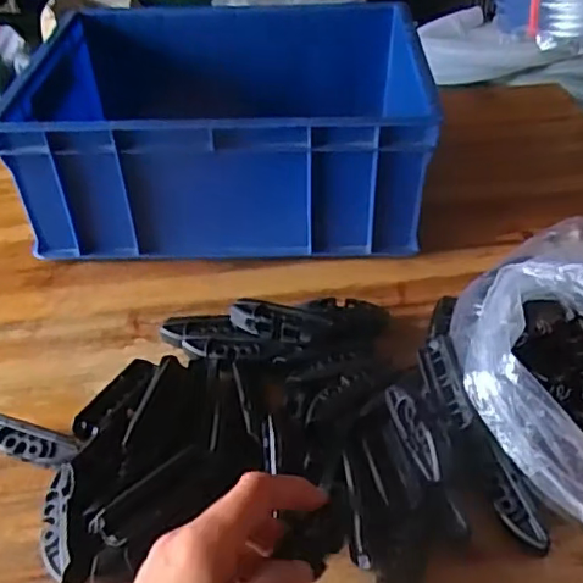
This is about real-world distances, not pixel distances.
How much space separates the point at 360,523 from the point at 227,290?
245 millimetres

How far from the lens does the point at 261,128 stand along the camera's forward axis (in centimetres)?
50.6

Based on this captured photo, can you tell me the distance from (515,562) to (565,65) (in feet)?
2.92

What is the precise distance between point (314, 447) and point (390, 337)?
0.12 meters

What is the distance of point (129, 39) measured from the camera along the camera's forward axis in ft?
2.36

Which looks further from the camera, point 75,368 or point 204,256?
point 204,256

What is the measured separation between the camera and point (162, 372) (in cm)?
44.3

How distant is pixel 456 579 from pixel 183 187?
33.9 cm

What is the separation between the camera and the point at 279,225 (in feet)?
1.85

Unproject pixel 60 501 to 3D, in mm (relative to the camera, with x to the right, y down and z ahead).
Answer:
(-131, 119, 388)

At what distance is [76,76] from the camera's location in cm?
68.9

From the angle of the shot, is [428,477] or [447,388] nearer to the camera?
[428,477]

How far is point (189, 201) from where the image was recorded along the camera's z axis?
54.9cm

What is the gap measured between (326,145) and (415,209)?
9.5 centimetres

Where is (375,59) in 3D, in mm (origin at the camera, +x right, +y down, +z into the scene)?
(86, -240, 717)

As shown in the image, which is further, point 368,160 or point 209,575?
point 368,160

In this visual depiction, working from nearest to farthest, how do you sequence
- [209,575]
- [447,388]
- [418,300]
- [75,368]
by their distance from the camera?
[209,575]
[447,388]
[75,368]
[418,300]

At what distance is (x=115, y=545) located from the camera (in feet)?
1.17

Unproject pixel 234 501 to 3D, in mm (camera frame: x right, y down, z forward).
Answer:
(-24, 89, 290)

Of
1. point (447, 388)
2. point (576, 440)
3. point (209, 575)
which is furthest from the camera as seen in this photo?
point (447, 388)

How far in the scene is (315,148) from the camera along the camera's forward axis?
0.52 m

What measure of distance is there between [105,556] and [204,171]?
0.949 ft

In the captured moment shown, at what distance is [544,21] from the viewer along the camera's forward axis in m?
1.11
